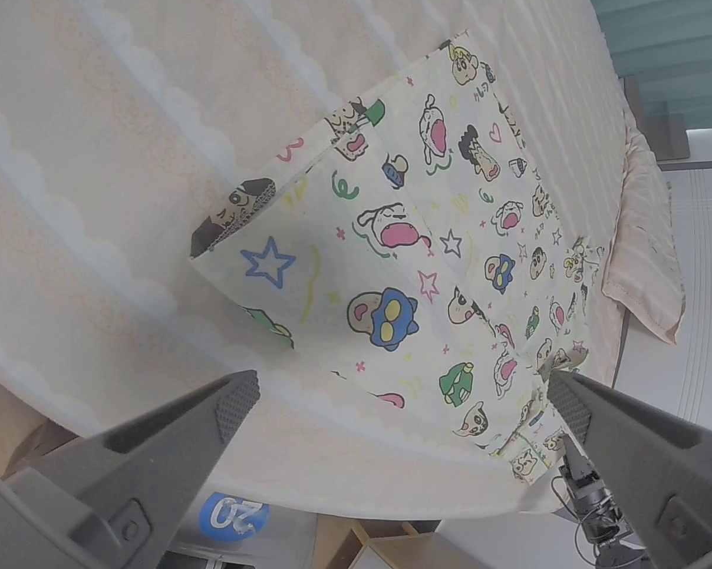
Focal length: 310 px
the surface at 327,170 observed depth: 16.9 cm
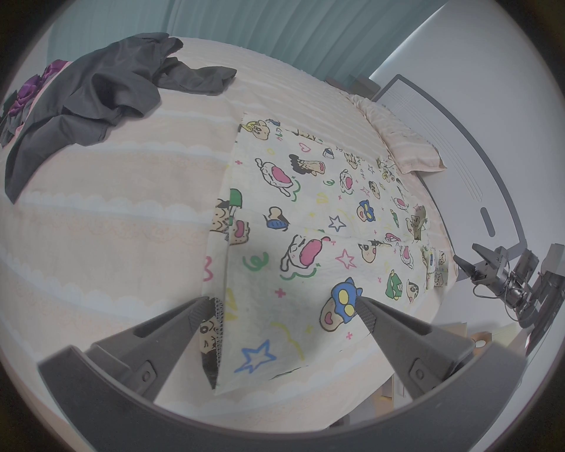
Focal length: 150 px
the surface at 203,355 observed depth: 7.8 cm
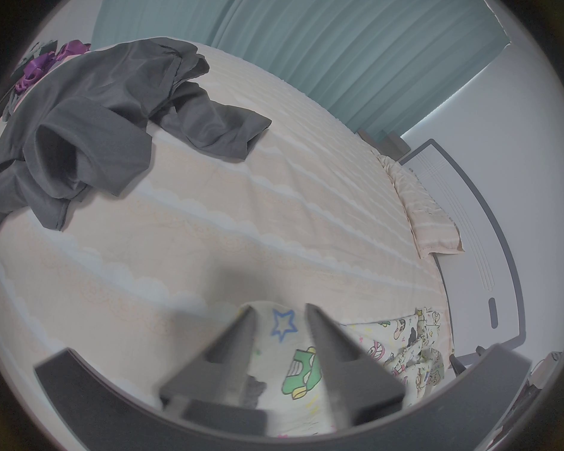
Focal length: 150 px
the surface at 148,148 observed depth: 11.4 cm
